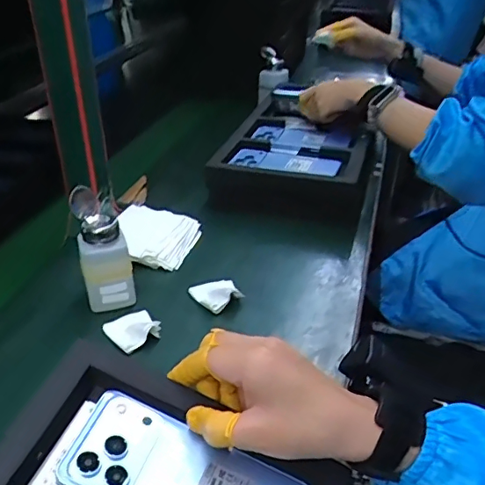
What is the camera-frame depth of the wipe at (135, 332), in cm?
56.7
